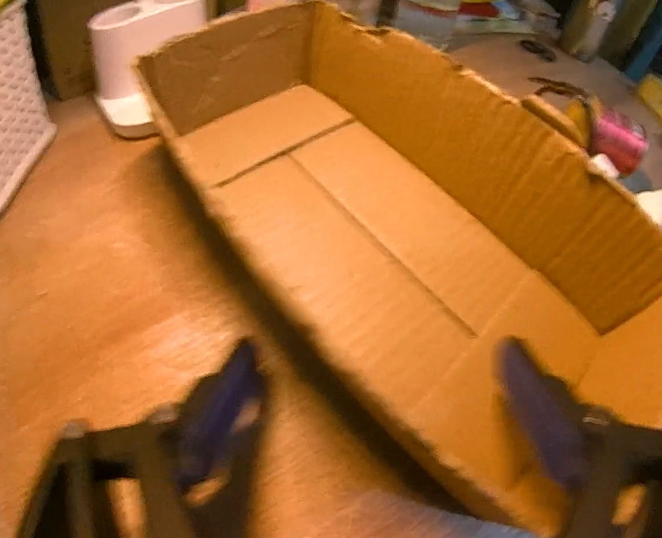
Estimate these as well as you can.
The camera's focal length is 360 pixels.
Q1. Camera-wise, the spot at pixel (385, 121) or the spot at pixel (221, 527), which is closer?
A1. the spot at pixel (221, 527)

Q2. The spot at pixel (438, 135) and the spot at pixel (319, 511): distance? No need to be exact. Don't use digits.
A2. eighteen centimetres

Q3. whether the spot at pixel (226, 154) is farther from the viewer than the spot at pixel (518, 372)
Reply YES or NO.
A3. YES

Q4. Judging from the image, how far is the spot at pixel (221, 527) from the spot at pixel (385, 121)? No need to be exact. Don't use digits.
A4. twenty-two centimetres

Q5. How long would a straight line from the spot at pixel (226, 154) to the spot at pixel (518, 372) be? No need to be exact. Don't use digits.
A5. eighteen centimetres

